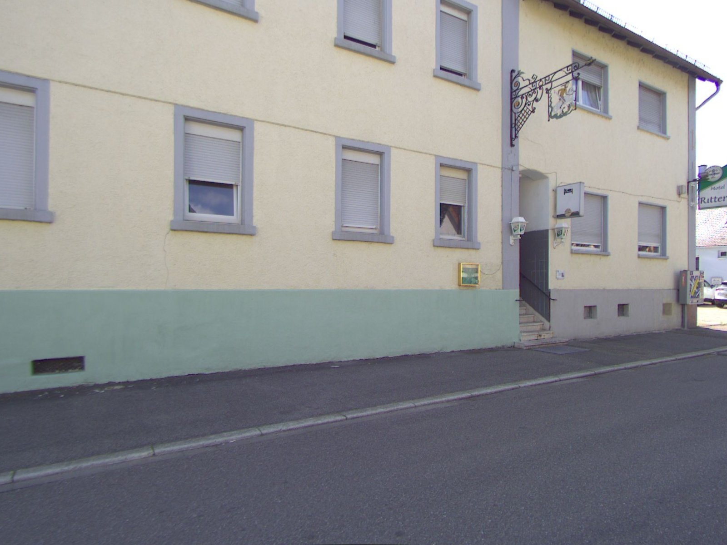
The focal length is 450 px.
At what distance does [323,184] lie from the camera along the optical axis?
26.1 ft

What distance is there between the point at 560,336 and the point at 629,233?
4.61m

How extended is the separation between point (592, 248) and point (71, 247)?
1178cm

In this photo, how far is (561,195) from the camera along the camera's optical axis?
10938 millimetres

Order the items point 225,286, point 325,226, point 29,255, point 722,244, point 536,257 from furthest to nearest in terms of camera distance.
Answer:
1. point 722,244
2. point 536,257
3. point 325,226
4. point 225,286
5. point 29,255

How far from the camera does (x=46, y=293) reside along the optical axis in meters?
5.80

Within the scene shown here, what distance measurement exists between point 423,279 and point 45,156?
21.1 ft

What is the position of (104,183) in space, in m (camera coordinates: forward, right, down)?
(6.20, -3.58, -1.19)

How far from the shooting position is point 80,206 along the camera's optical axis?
19.8 feet

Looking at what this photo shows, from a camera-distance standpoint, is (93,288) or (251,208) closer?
(93,288)

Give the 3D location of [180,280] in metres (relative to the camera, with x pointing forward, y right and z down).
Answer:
(6.70, -2.74, 0.12)

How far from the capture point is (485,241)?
9989 mm

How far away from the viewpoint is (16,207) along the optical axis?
18.5 ft

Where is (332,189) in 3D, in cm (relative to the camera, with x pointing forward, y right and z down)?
(804, -56, -144)

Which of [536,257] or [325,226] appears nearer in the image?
[325,226]

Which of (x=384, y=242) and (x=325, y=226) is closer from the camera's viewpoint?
(x=325, y=226)

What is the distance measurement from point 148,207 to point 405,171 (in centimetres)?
473

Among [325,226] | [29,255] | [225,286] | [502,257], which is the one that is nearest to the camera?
[29,255]

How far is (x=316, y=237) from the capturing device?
25.7 feet

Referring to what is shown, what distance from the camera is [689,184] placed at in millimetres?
14947

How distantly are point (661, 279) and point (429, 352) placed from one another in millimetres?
9766

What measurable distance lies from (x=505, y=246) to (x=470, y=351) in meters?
2.64

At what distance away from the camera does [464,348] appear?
939 centimetres
